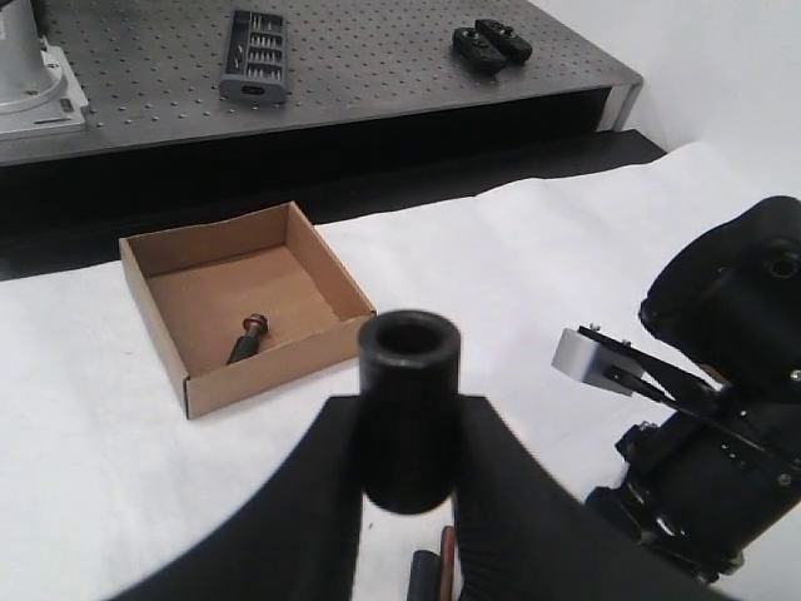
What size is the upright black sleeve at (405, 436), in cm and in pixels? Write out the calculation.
Real size ~ 3.7 cm
Edges: (400, 513), (414, 310)
Apparent size = sqrt((414 - 400)**2 + (513 - 310)**2) = 203 px
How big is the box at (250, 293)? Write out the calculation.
Real size ~ 15.2 cm
Edges: (155, 330), (339, 260)
Apparent size = sqrt((339 - 155)**2 + (330 - 260)**2) = 197 px
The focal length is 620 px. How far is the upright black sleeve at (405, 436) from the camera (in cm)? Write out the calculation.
Depth = focal length * real size / apparent size = 620 * 3.7 / 203 = 11.3 cm
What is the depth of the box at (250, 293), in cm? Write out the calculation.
Depth = focal length * real size / apparent size = 620 * 15.2 / 197 = 47.8 cm
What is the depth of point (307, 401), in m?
0.463
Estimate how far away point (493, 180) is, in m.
0.743
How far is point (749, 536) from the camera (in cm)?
26.0
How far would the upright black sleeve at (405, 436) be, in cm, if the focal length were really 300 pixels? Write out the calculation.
Depth = focal length * real size / apparent size = 300 * 3.7 / 203 = 5.5 cm
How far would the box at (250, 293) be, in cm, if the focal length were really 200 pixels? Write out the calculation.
Depth = focal length * real size / apparent size = 200 * 15.2 / 197 = 15.4 cm
